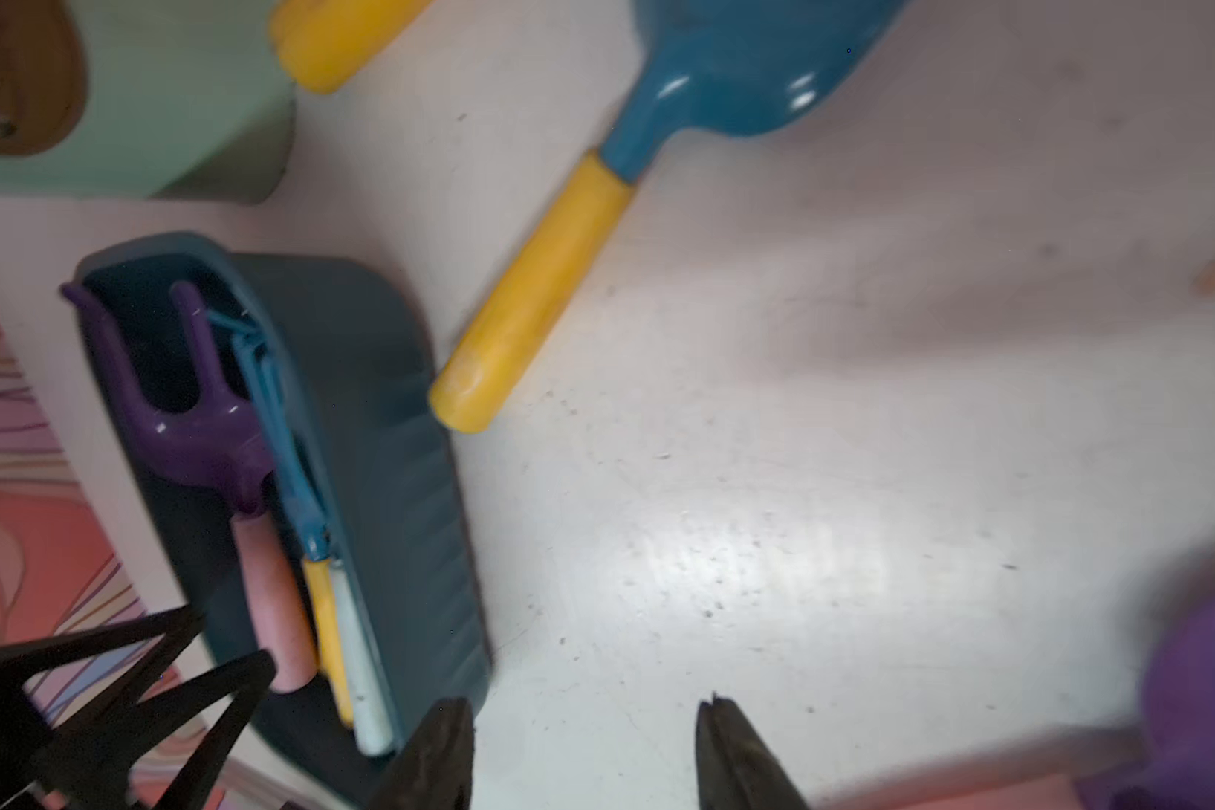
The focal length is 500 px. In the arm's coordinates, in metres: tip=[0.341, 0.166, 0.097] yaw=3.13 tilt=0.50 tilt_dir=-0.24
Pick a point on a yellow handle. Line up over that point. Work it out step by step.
Yellow handle: at (510, 326)
Where the gripper would land: (725, 520)
Error right in the image ≈ -0.070 m
Error up in the image ≈ 0.058 m
Image right, in the arm's axes = (cos(yaw), sin(yaw)) = (cos(3.13), sin(3.13)) = (-1.000, 0.012)
Image up, in the arm's axes = (-sin(yaw), cos(yaw)) = (-0.012, -1.000)
Move = error right * image right + error up * image up = -0.070 * (-1.000, 0.012) + 0.058 * (-0.012, -1.000) = (0.069, -0.059) m
New position = tip + move = (0.341, 0.166) + (0.069, -0.059) = (0.410, 0.107) m
Length of the move = sqrt(0.069^2 + (-0.059)^2) = 0.091 m
Lined up before moving (within 0.02 m)? 0.091 >= 0.02, so no
